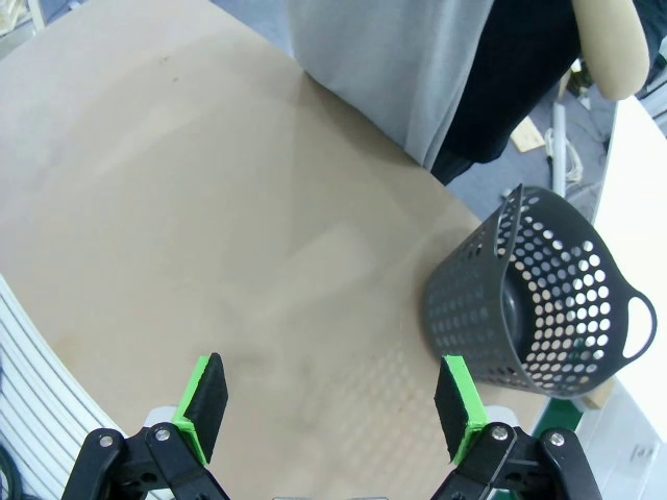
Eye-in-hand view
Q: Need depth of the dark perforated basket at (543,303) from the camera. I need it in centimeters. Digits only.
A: 51.9
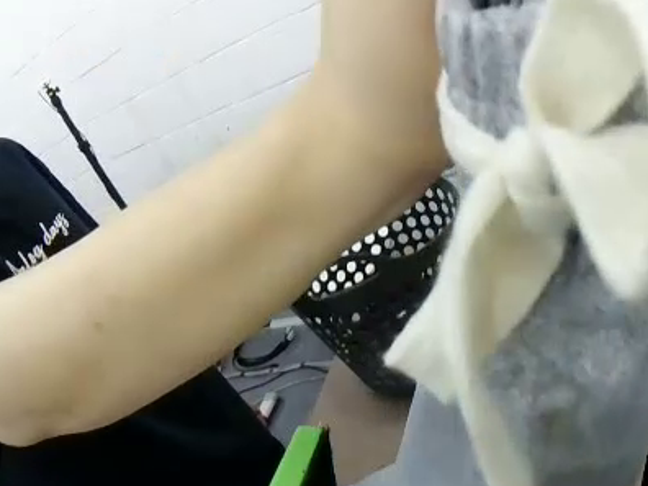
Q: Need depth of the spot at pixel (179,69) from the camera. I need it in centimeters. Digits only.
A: 210.4
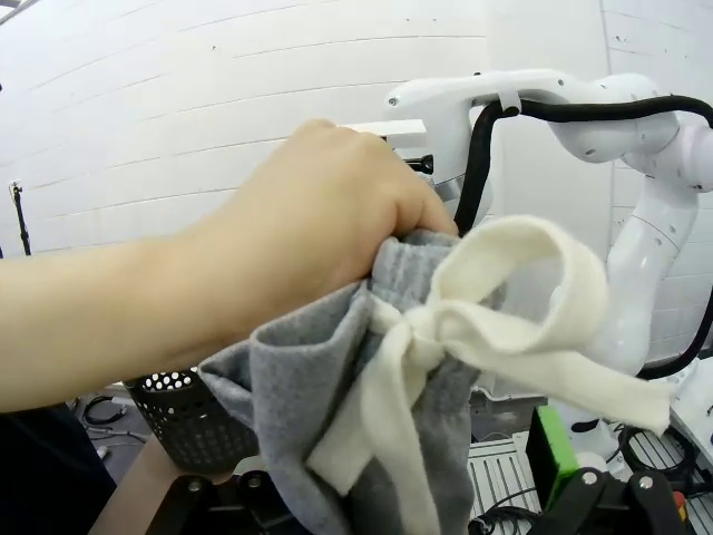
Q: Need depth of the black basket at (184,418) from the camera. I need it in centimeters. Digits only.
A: 54.4
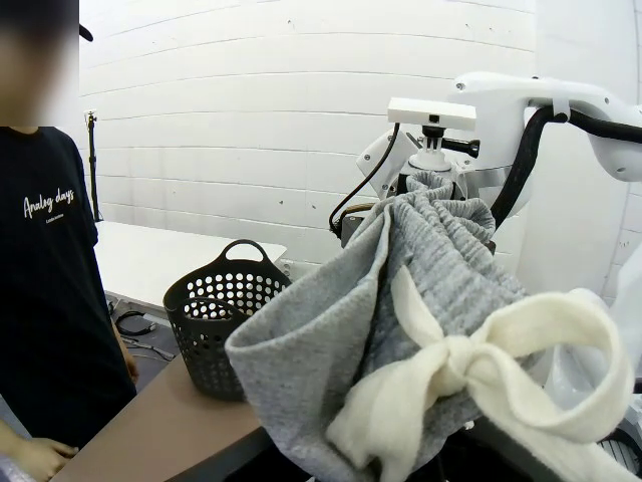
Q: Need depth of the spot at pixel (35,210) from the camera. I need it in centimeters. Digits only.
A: 43.3
